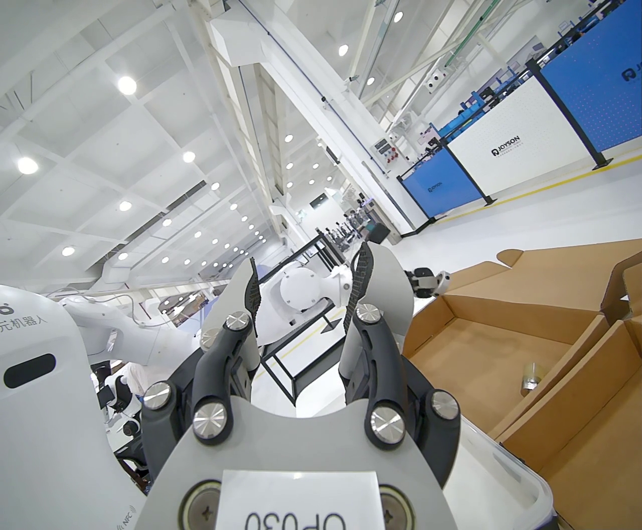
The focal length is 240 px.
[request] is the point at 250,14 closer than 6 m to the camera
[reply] Yes.
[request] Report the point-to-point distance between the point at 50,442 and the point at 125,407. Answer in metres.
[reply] Around 2.9 m, point to point.
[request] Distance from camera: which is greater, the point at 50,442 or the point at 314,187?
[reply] The farther one is the point at 314,187.
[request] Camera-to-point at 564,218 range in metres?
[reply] It's 1.8 m away.
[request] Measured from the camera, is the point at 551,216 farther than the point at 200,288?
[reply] No.
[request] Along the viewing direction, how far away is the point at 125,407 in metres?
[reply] Depth: 2.4 m.
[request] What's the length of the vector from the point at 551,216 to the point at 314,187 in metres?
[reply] About 4.5 m apart.
